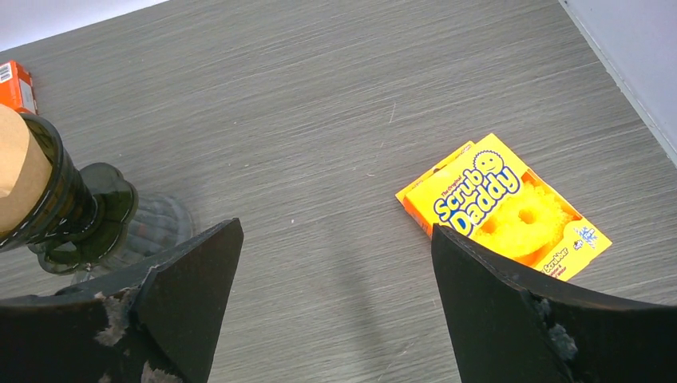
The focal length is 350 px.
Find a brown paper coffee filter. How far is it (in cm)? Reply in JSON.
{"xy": [24, 163], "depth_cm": 21.0}
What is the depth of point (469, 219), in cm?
29.6
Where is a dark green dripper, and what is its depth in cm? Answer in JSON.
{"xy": [95, 227], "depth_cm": 27.6}
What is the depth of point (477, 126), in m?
0.374
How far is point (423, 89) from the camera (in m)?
0.403
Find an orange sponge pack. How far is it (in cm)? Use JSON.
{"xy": [481, 195], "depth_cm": 30.2}
